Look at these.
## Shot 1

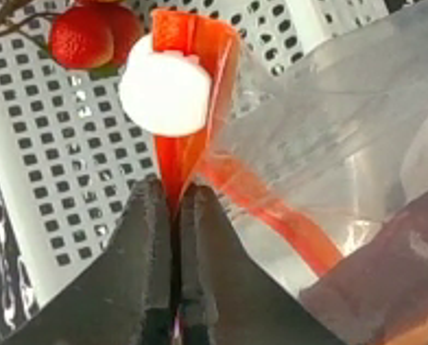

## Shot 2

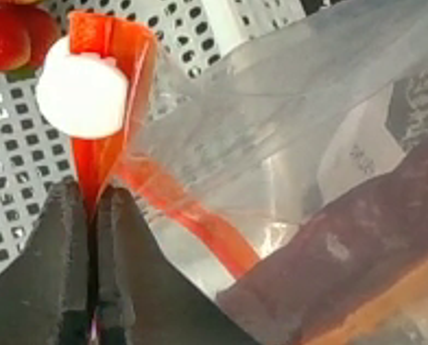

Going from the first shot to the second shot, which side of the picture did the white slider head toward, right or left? left
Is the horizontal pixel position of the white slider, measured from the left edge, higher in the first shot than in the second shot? yes
